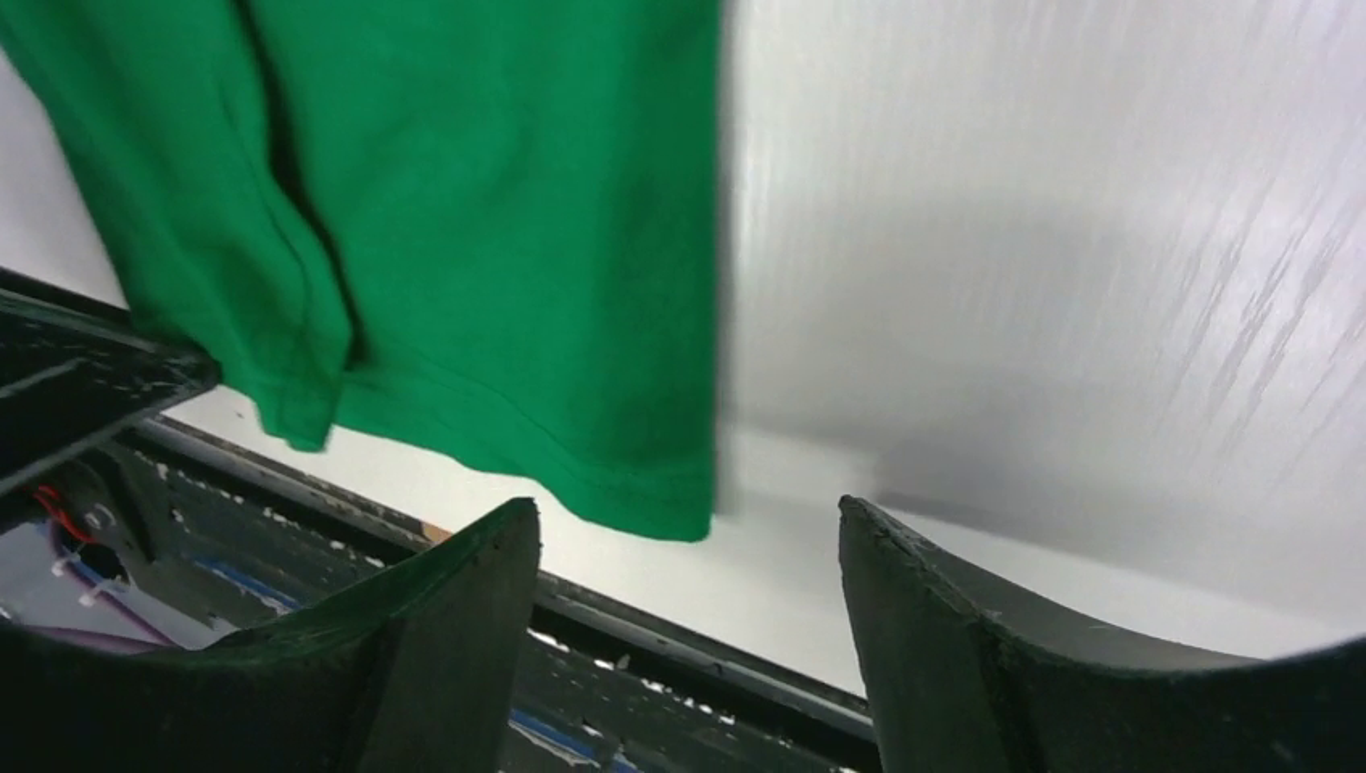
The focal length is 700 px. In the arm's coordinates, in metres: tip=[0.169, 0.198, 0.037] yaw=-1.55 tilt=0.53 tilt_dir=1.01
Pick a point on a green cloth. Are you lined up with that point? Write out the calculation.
Green cloth: at (654, 500)
Spot straight below the gripper: (731, 461)
Gap right in the image ≈ -0.017 m
Gap up in the image ≈ -0.014 m
Image right, in the arm's axes = (cos(yaw), sin(yaw)) = (cos(-1.55), sin(-1.55)) = (0.021, -1.000)
Image up, in the arm's axes = (-sin(yaw), cos(yaw)) = (1.000, 0.021)
Move = gap right × image right + gap up × image up = -0.017 × (0.021, -1.000) + (-0.014) × (1.000, 0.021) = (-0.014, 0.017) m
New position = tip + move = (0.169, 0.198) + (-0.014, 0.017) = (0.155, 0.215) m
Length of the move = √((-0.014)² + 0.017²) = 0.022 m
Lined up (within 0.02 m)? 0.022 ≥ 0.02, so no
